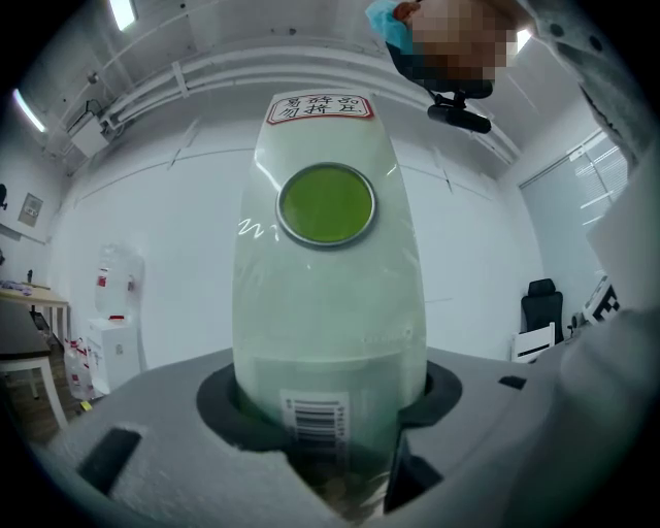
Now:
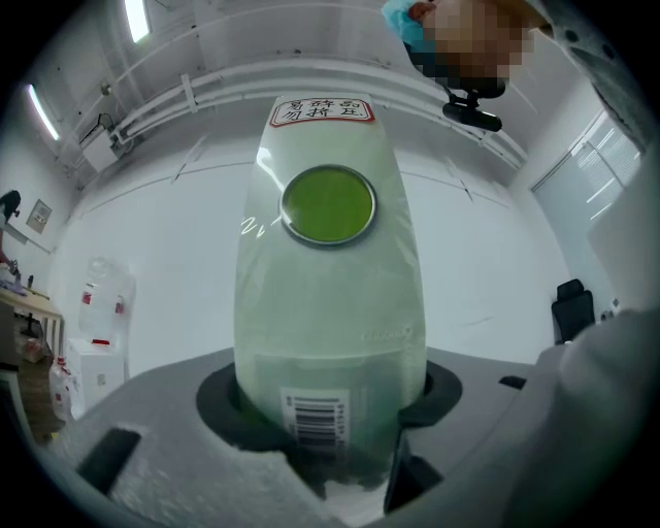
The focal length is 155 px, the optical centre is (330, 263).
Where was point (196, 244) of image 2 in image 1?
[199, 228]
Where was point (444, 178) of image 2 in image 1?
[428, 170]
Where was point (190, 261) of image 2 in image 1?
[194, 242]
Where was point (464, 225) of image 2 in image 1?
[437, 216]
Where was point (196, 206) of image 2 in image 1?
[195, 193]
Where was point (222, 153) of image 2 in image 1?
[216, 138]
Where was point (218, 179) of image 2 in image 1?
[214, 167]
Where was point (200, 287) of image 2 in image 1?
[205, 263]
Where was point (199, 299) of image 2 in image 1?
[204, 273]
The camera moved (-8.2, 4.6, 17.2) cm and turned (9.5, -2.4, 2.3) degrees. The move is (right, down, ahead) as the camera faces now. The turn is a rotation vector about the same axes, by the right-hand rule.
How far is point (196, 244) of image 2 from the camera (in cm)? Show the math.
In image 1: (199, 228)
Lens distortion: too large to triangulate
Estimated depth: about 64.6 cm
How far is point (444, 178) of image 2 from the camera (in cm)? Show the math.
In image 1: (428, 170)
Lens distortion: too large to triangulate
Estimated depth: about 106.8 cm
